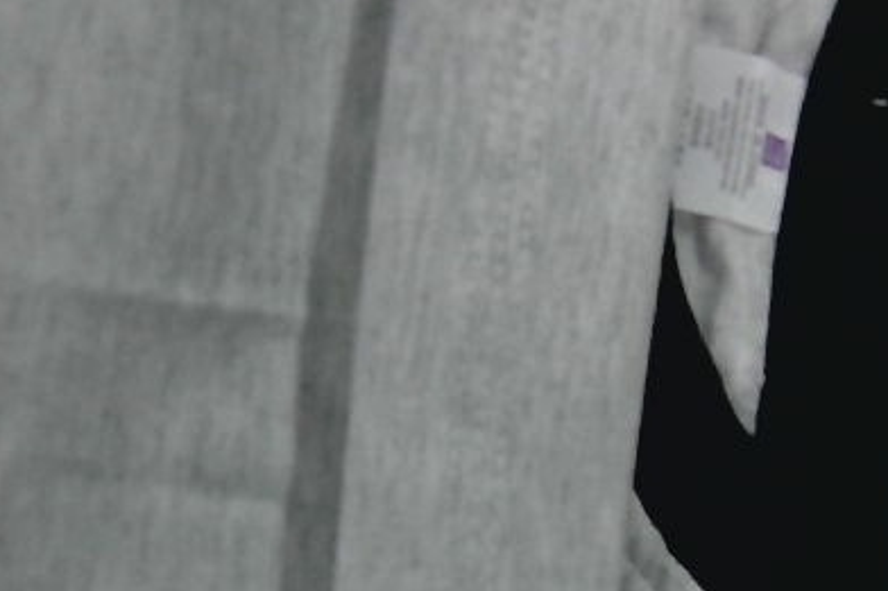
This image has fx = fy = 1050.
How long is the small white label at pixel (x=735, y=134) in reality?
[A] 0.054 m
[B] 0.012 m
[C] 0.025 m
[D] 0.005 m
[C]

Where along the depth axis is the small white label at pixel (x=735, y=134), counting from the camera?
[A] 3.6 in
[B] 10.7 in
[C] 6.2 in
[C]

